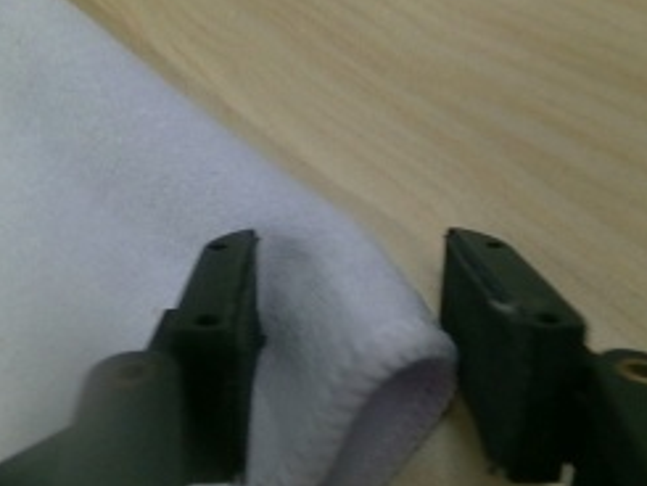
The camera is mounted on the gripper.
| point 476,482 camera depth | 0.101 meters |
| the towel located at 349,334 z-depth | 0.086 meters |
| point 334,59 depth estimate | 0.143 meters |
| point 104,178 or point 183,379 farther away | point 104,178 |
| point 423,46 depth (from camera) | 0.140 meters |
